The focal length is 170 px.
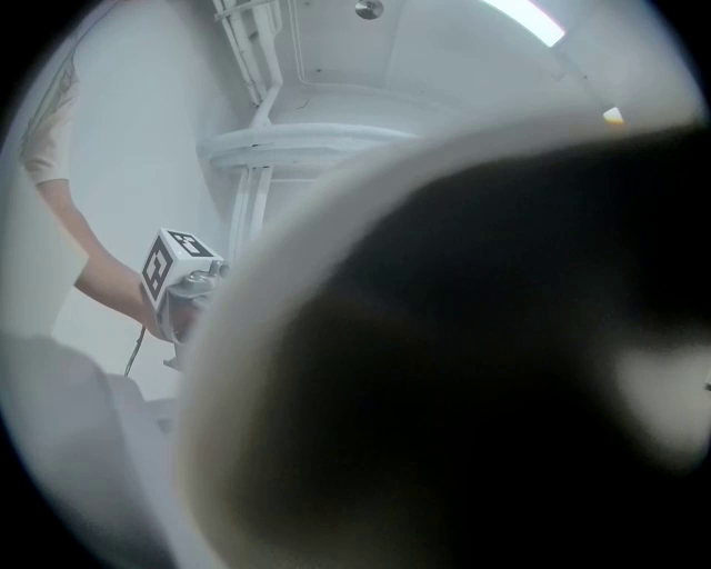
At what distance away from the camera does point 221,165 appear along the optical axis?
1047mm

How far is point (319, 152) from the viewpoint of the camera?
1.04 metres

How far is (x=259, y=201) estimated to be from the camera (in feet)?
3.81

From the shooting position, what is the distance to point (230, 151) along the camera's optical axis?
3.174 feet

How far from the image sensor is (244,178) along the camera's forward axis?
111.4cm

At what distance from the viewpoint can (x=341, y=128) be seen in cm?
82.8

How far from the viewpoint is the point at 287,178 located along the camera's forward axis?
1340 mm

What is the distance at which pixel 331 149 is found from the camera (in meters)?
1.01

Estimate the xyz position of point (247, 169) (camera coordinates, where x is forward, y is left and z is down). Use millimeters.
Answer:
(1109, 938, -971)

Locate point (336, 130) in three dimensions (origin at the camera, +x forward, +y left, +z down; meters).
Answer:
(0.846, 0.139, -0.977)

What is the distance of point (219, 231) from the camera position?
4.130 ft
